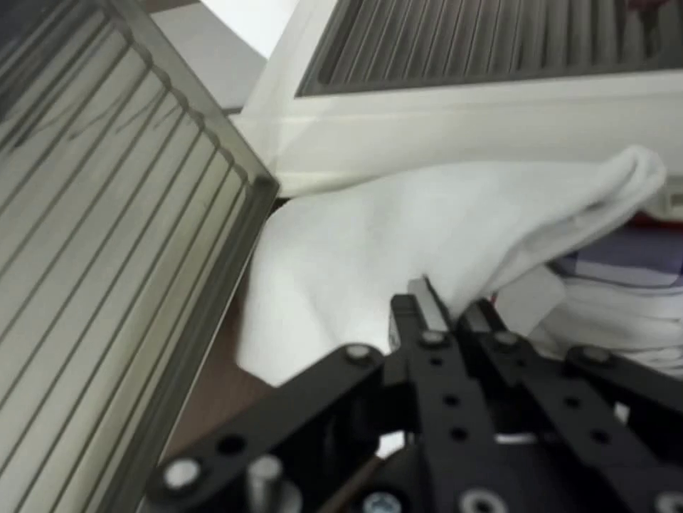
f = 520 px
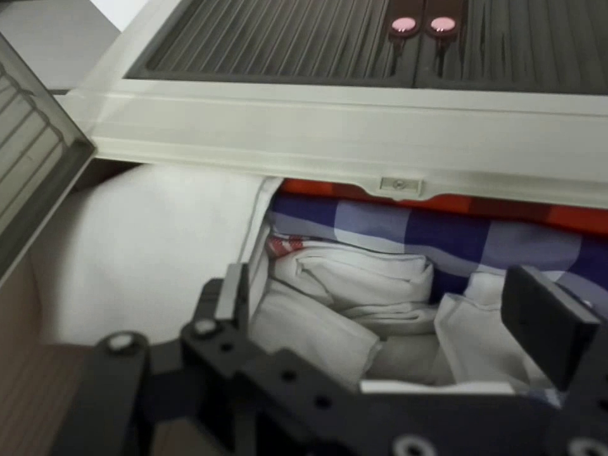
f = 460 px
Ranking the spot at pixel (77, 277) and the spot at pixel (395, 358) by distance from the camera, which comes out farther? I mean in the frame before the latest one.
spot at pixel (77, 277)
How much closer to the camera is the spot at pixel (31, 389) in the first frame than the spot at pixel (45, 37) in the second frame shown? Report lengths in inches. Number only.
39.4
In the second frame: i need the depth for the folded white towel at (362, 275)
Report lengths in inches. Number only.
12.2
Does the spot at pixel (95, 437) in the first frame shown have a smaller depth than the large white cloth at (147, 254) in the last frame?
yes
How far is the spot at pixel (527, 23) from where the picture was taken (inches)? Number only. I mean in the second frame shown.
11.7
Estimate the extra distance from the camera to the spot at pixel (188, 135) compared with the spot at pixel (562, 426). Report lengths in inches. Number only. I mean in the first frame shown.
5.9
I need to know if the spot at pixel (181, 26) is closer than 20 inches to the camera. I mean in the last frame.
yes
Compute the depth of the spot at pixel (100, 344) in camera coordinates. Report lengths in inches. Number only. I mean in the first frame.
7.9
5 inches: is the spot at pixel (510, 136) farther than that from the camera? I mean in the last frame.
yes
